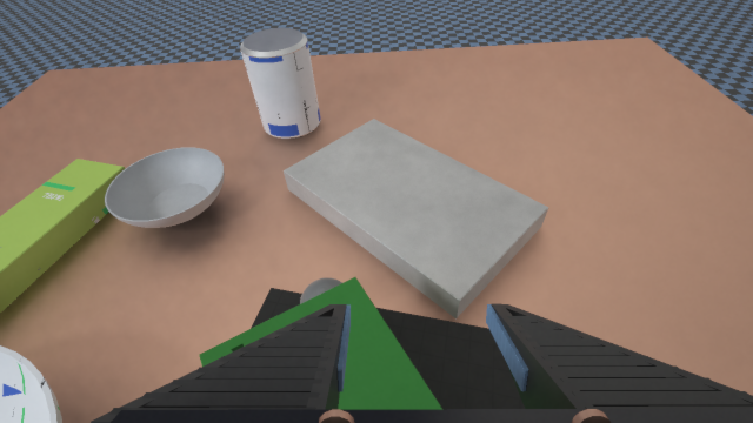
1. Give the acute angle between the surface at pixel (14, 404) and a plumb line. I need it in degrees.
50
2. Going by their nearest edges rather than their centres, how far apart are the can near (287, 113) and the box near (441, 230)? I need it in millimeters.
64
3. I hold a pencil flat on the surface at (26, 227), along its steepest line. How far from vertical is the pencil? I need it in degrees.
90
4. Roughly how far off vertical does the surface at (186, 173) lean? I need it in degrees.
49
